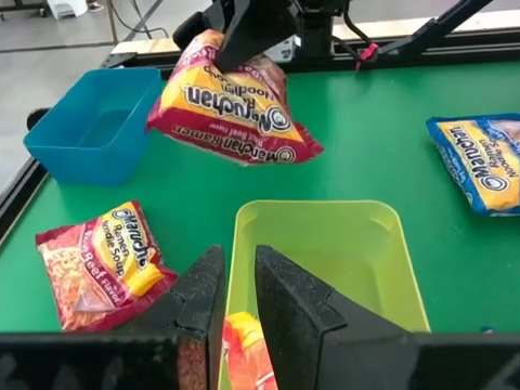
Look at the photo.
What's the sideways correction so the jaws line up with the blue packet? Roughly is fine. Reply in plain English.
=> The off-center distance of the blue packet from the gripper centerline is 28 cm right.
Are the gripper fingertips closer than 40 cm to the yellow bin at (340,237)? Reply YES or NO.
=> YES
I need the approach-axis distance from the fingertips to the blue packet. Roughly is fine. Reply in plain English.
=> Moving straight along its axis, the tool tip reaches the level of the blue packet after 25 cm.
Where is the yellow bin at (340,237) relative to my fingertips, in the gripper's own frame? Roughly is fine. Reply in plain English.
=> Measured from the fingertips in the gripper's frame, the yellow bin at (340,237) lies 11 cm right, 8 cm down and 18 cm forward.
